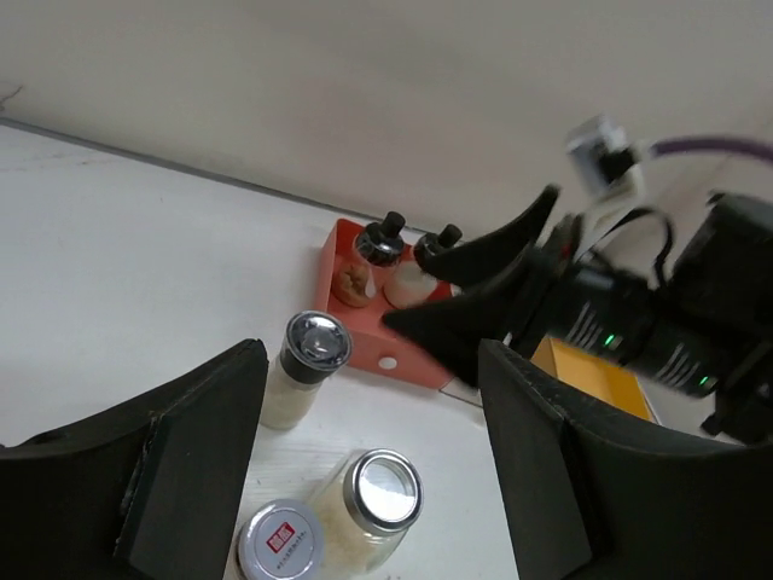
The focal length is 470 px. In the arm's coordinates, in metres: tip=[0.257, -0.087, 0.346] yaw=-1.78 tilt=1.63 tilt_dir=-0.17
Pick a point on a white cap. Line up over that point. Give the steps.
White cap: pixel (280, 543)
Going straight down, the gripper lands at: (191, 577)
Gap right in the image ~ 0.044 m
Gap up in the image ~ 0.009 m
Image right, in the arm's axes = (cos(yaw), sin(yaw)) = (cos(-1.78), sin(-1.78)) = (-0.208, -0.978)
Image up, in the arm's axes = (-sin(yaw), cos(yaw)) = (0.978, -0.208)
Move = gap right * image right + gap up * image up = 0.044 * (-0.208, -0.978) + 0.009 * (0.978, -0.208) = (0.000, -0.045) m
Target = tip + move = (0.257, -0.087) + (0.000, -0.045) = (0.257, -0.132) m
Distance to move = sqrt(0.000**2 + (-0.045)**2) = 0.045 m
Already lined up (within 0.02 m)? 0.045 >= 0.02, so no
